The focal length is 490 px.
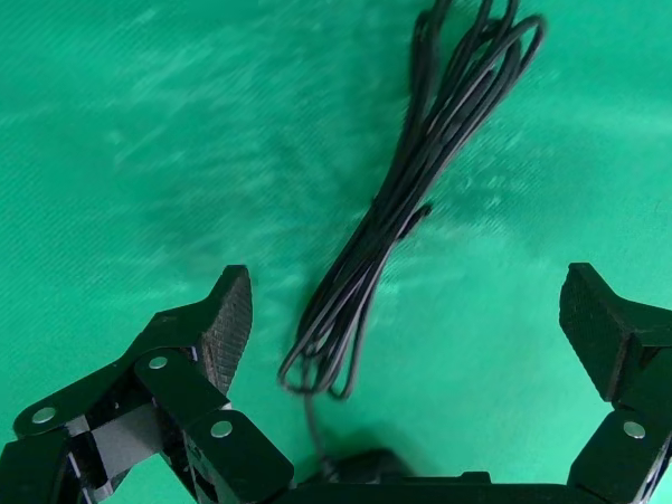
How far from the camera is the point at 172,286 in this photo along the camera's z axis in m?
0.16

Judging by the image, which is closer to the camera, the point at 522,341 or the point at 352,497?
the point at 352,497

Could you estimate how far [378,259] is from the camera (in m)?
0.16

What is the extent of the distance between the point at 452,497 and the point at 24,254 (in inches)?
5.40

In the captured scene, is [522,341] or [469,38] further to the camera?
[522,341]

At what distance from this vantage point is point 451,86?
0.471 ft

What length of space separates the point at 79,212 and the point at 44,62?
0.04 meters

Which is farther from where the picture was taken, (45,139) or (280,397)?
(280,397)

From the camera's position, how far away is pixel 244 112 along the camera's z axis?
0.467 ft

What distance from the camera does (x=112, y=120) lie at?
13.8 cm

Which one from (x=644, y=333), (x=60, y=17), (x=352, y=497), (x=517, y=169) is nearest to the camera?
(x=352, y=497)

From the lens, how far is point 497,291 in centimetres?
17.4

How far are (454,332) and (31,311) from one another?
137mm

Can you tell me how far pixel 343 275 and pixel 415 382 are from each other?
0.184ft

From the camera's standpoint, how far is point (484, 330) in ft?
0.59

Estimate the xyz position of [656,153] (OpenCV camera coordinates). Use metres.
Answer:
(0.116, -0.036, 0.166)

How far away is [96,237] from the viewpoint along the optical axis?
0.15 meters

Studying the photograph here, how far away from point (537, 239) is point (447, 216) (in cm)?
3.6

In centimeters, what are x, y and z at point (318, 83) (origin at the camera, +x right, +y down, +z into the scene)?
(-0.5, -4.9, 14.2)

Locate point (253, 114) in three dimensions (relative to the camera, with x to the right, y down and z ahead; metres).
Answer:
(-0.023, -0.039, 0.143)

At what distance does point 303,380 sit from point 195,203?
7.1 cm

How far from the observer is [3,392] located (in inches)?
6.34

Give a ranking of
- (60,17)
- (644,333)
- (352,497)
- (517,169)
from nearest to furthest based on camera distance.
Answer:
(352,497) < (644,333) < (60,17) < (517,169)
